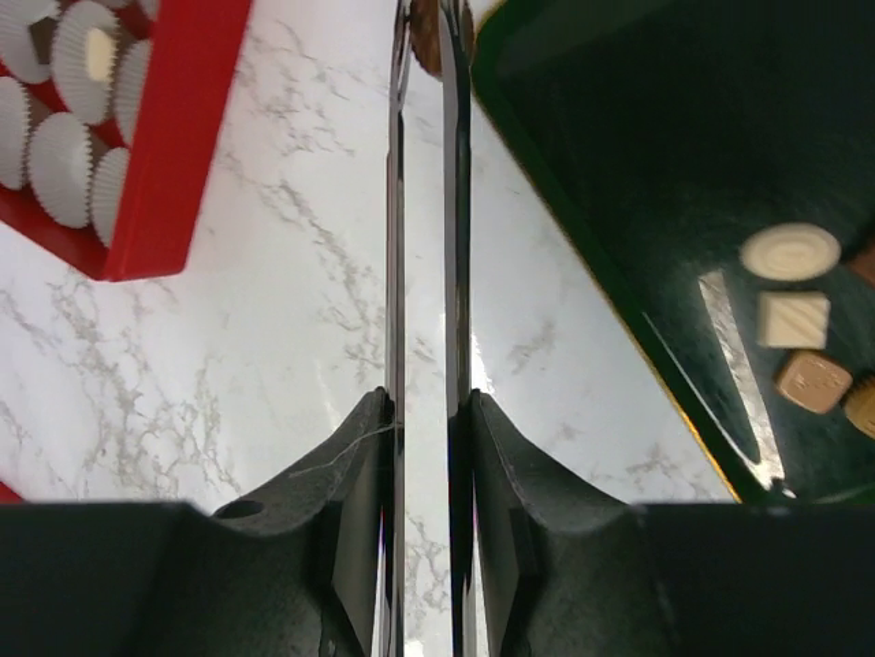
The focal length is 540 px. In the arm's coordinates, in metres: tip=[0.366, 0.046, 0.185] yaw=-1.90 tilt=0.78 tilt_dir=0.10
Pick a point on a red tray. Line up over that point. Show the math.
Red tray: at (196, 34)
Spot straight below the gripper: (546, 317)
Offset right in the image ≈ -0.201 m
Offset up in the image ≈ 0.166 m
Image right, in the arm's axes = (cos(yaw), sin(yaw)) = (cos(-1.90), sin(-1.90)) = (-0.323, -0.946)
Image up, in the arm's axes = (-sin(yaw), cos(yaw)) = (0.946, -0.323)
Move = offset right × image right + offset up × image up = -0.201 × (-0.323, -0.946) + 0.166 × (0.946, -0.323) = (0.222, 0.137) m
Target = tip + move = (0.366, 0.046) + (0.222, 0.137) = (0.588, 0.183) m
Length of the move = √(0.222² + 0.137²) = 0.261 m
Lined up before moving (within 0.02 m)? 0.261 ≥ 0.02, so no
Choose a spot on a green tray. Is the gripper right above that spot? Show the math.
Green tray: at (676, 129)
Spot straight below the gripper: (546, 317)
Offset right in the image ≈ 0.064 m
Offset up in the image ≈ 0.098 m
Image right, in the arm's axes = (cos(yaw), sin(yaw)) = (cos(-1.90), sin(-1.90)) = (-0.323, -0.946)
Image up, in the arm's axes = (-sin(yaw), cos(yaw)) = (0.946, -0.323)
Move = offset right × image right + offset up × image up = 0.064 × (-0.323, -0.946) + 0.098 × (0.946, -0.323) = (0.072, -0.092) m
Target = tip + move = (0.366, 0.046) + (0.072, -0.092) = (0.438, -0.046) m
Length of the move = √(0.072² + (-0.092)²) = 0.117 m
Lined up (within 0.02 m)? 0.117 ≥ 0.02, so no
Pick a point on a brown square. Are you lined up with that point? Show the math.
Brown square: at (812, 382)
Spot straight below the gripper: (546, 317)
Offset right in the image ≈ 0.131 m
Offset up in the image ≈ -0.024 m
Image right, in the arm's axes = (cos(yaw), sin(yaw)) = (cos(-1.90), sin(-1.90)) = (-0.323, -0.946)
Image up, in the arm's axes = (-sin(yaw), cos(yaw)) = (0.946, -0.323)
Move = offset right × image right + offset up × image up = 0.131 × (-0.323, -0.946) + (-0.024) × (0.946, -0.323) = (-0.065, -0.116) m
Target = tip + move = (0.366, 0.046) + (-0.065, -0.116) = (0.301, -0.070) m
Length of the move = √((-0.065)² + (-0.116)²) = 0.133 m
Lined up (within 0.02 m)? 0.133 ≥ 0.02, so no
